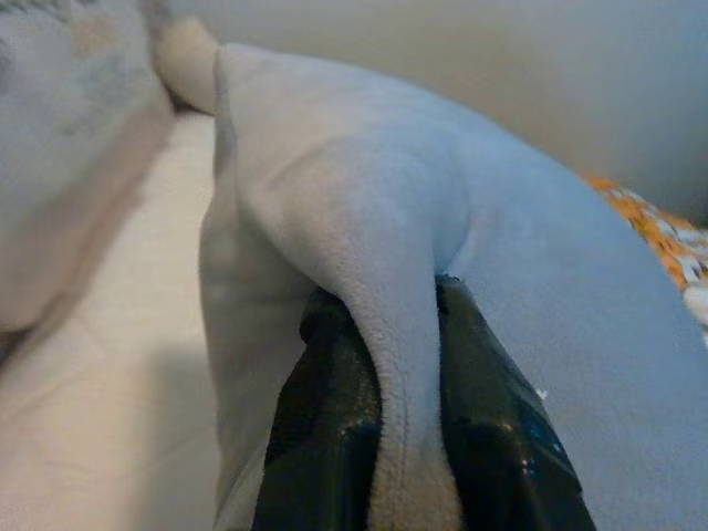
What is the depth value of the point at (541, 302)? Somewhere near 11.0 cm.
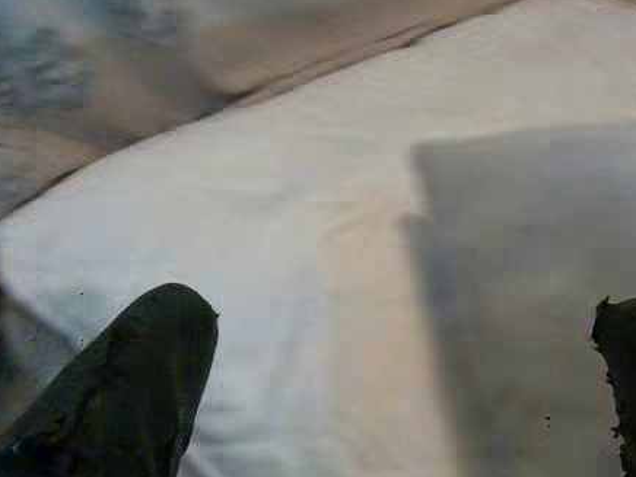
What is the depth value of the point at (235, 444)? Somewhere near 37.7 cm.
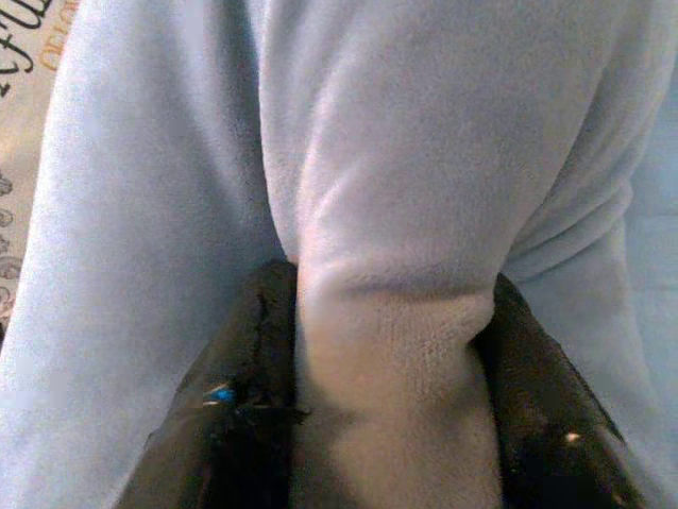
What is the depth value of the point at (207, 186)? Somewhere near 9.5 cm.
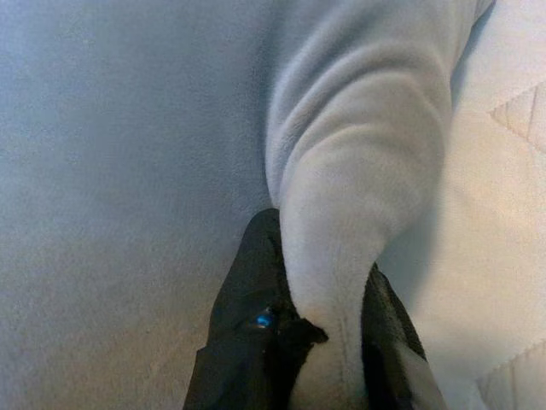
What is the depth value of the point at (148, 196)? Somewhere near 10.0 cm.
